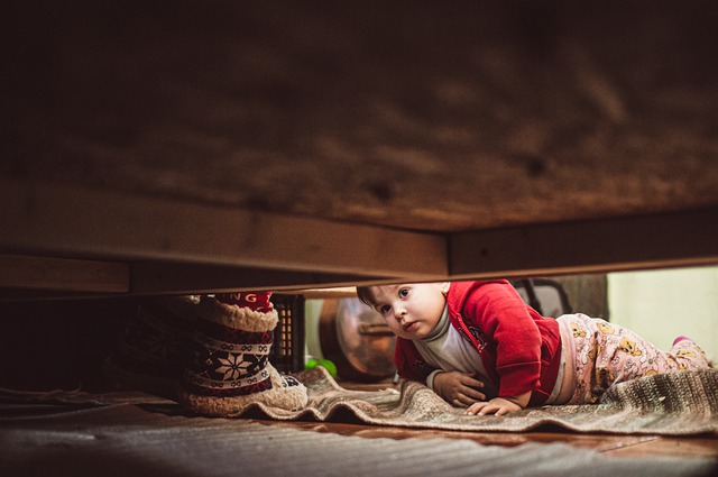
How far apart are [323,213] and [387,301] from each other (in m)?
0.70

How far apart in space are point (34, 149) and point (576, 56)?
39cm

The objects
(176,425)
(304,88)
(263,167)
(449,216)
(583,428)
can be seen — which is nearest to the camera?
(304,88)

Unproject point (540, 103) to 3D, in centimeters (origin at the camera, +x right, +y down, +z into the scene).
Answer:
(12, -9, 48)

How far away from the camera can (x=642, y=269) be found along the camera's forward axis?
0.88 metres

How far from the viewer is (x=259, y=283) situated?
1188 millimetres

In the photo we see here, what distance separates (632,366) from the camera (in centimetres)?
155

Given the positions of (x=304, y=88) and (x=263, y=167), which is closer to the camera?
(x=304, y=88)

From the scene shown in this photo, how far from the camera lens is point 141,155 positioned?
0.57 m

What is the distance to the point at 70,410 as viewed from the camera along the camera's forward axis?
153cm

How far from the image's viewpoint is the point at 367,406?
1.34 meters

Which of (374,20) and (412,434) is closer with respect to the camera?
(374,20)

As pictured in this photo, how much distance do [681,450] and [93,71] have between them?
0.81 metres

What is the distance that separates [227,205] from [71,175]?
19cm

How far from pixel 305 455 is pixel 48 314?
131 centimetres

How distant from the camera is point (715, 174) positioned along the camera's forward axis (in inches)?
25.1

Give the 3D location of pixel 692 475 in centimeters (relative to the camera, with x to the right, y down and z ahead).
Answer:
(34, 24, 75)

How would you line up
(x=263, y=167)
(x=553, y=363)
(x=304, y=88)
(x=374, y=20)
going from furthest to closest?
(x=553, y=363)
(x=263, y=167)
(x=304, y=88)
(x=374, y=20)

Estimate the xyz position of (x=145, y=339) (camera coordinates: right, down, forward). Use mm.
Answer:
(-476, 225, 1653)

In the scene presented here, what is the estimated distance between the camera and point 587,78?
44 cm

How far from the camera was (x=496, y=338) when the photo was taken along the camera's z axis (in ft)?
4.57

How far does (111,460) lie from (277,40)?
0.72 m
